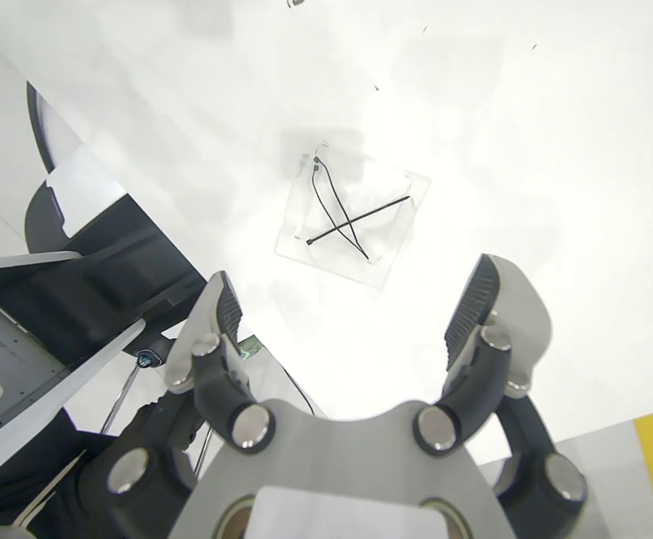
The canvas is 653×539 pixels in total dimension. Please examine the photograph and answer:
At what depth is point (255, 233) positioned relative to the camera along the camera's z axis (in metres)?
0.237

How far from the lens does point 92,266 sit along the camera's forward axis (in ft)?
1.848

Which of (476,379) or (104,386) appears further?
(104,386)

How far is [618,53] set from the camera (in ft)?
0.459

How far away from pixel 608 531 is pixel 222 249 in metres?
2.723

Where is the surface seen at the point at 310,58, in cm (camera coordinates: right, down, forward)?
(-1.1, -15.7, 17.2)

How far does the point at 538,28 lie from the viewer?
0.469ft

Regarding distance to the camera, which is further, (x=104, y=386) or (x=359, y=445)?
(x=104, y=386)

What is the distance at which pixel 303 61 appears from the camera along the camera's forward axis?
0.174m

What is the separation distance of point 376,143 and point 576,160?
156 mm

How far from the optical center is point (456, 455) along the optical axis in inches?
2.14

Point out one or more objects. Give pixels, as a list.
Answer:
- clear tray (394,241)

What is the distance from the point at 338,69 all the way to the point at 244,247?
0.170 metres

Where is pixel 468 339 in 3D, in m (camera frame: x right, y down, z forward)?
(0.046, 0.022, 0.076)

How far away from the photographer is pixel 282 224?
0.750ft

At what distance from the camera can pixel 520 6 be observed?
0.460 feet

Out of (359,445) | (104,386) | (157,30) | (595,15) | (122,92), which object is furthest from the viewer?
(104,386)

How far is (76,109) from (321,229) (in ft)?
0.738
